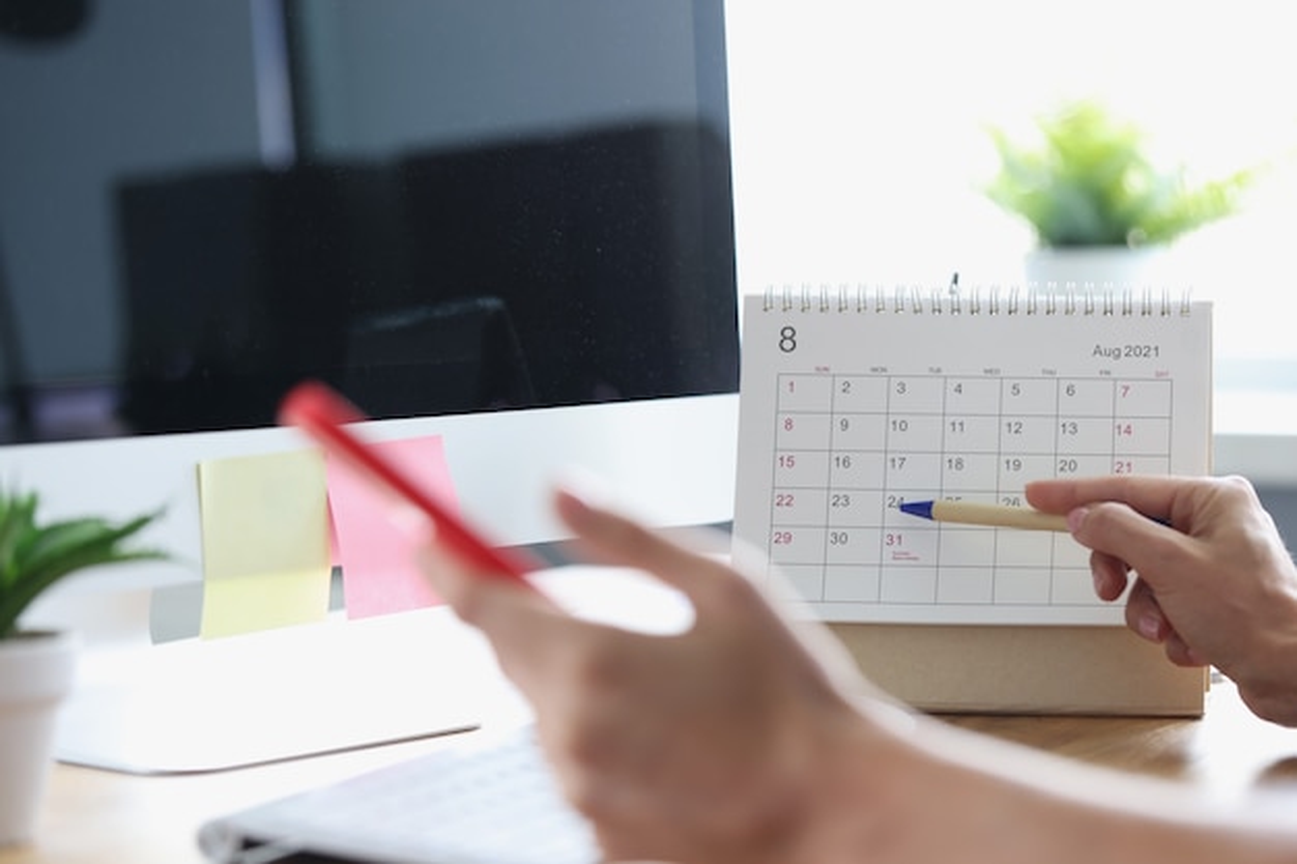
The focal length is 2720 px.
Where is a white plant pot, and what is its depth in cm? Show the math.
Position in the image: (1094, 268)
Edges: (1024, 270), (1167, 266)
Apparent size = √((1167 − 1024)² + (270 − 266)²) = 143 px
Real size ≈ 10.0 cm
Depth = focal length × real size ÷ apparent size = 2720 × 10.0 ÷ 143 = 190.2 cm
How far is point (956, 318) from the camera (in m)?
1.17
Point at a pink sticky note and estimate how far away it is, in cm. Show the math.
Position in the image: (378, 535)
Edges: (367, 616), (398, 442)
Apparent size = √((398 − 367)² + (616 − 442)²) = 177 px
Real size ≈ 7.5 cm
Depth = focal length × real size ÷ apparent size = 2720 × 7.5 ÷ 177 = 115.3 cm
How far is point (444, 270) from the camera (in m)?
1.14
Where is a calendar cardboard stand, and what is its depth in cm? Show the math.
Position in the image: (1024, 670)
Edges: (838, 637), (1206, 686)
Apparent size = √((1206 − 838)² + (686 − 637)²) = 371 px
Real size ≈ 15.7 cm
Depth = focal length × real size ÷ apparent size = 2720 × 15.7 ÷ 371 = 115.1 cm
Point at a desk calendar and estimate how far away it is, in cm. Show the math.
Position in the image: (954, 438)
Edges: (738, 492), (1206, 380)
Apparent size = √((1206 − 738)² + (492 − 380)²) = 481 px
Real size ≈ 20.6 cm
Depth = focal length × real size ÷ apparent size = 2720 × 20.6 ÷ 481 = 116.5 cm
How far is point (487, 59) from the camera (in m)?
1.16
